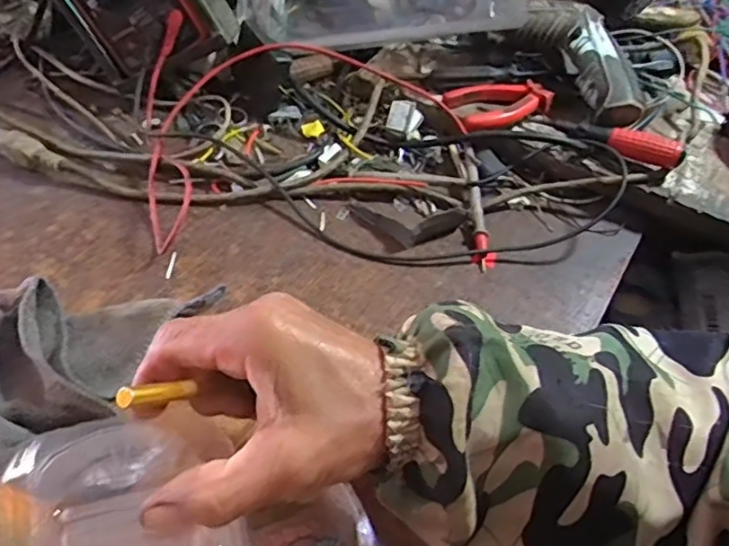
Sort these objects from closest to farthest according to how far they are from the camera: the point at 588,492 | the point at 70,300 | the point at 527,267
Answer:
the point at 588,492 < the point at 70,300 < the point at 527,267

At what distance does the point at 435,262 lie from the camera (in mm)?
457

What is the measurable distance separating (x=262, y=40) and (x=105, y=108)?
0.15 m

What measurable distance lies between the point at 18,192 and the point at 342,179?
0.24 meters

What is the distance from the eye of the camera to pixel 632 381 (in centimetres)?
32.3

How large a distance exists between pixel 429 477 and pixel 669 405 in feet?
0.48

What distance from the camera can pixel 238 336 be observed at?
0.856ft

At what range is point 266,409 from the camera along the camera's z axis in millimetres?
260

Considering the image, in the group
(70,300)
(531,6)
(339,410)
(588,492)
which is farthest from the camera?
(531,6)

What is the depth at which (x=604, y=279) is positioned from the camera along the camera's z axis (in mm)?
462

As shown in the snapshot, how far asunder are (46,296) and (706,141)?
1.774ft

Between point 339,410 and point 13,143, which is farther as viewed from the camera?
point 13,143

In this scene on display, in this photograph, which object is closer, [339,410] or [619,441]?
[339,410]

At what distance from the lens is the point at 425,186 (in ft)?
1.62

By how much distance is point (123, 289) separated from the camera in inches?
16.64

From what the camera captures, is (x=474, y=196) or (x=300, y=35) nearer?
(x=474, y=196)

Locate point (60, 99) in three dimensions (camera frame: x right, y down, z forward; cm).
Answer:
(-25.3, -14.5, 53.0)

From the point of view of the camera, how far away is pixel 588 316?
437mm

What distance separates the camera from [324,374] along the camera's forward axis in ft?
0.87

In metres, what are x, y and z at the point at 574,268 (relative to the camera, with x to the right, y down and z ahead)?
(0.164, -0.003, 0.467)

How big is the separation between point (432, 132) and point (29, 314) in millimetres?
349

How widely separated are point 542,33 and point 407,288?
27.1cm

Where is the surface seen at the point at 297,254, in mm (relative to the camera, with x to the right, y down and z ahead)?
(-49, -14, 457)
